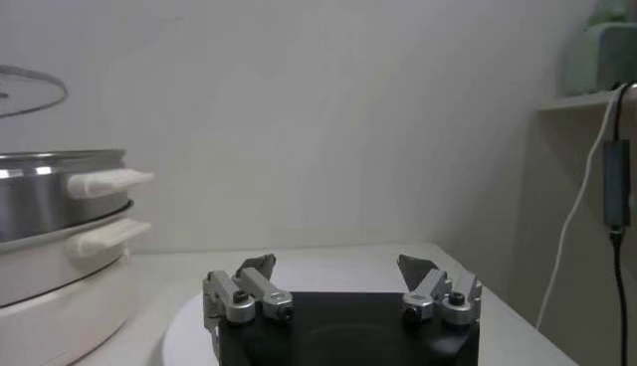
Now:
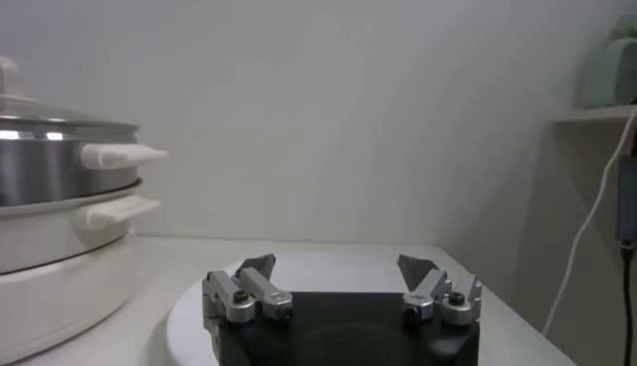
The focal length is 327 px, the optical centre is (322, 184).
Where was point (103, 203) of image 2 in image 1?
[94, 230]
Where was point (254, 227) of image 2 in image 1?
[250, 237]
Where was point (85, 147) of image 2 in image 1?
[70, 179]
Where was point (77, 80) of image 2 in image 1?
[65, 106]
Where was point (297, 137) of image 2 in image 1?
[285, 146]
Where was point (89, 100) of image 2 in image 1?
[79, 126]
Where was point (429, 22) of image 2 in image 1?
[406, 22]
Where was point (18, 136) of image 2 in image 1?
[7, 174]
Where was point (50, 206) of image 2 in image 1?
[41, 238]
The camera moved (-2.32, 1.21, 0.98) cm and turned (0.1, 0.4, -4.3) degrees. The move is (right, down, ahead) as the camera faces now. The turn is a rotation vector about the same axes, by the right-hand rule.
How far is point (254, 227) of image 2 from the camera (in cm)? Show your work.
In image 1: (250, 237)
Lens distortion: small
Without the rotation = (250, 237) rotated by (-0.1, -0.4, 4.3) degrees = (244, 232)
Shift in x = 244 − 254 = -10 px
Pixels from centre = 244 − 322 = -78 px
Depth = (focal length × move right − pixels from centre × move ahead) ÷ shift = (327 × (-2.32) − (-78) × 0.98) ÷ (-10) = (-758.64 − (-76.44)) ÷ (-10) = -682.2 ÷ (-10) = 68.2 cm
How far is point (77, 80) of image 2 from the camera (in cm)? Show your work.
In image 1: (65, 106)
Lens distortion: small
Without the rotation = (65, 106) rotated by (-0.1, -0.4, 4.3) degrees = (68, 87)
Shift in x = 68 − 77 = -9 px, too small to triangulate
Estimated depth ≈ 61.1 cm
